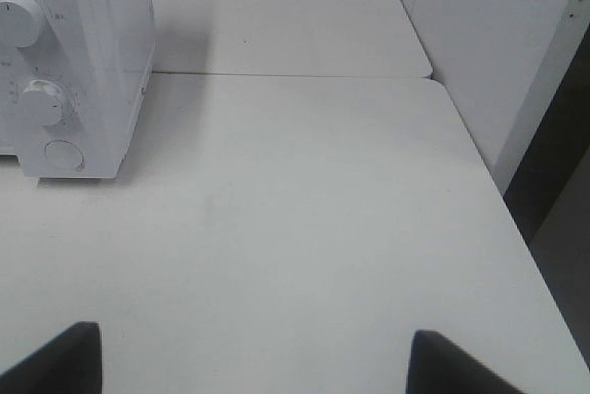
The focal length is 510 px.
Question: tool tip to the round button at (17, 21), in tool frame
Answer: left 17.7 cm, up 7.8 cm and forward 32.4 cm

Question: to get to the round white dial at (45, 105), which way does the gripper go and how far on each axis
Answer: left 17.8 cm, up 1.2 cm and forward 35.6 cm

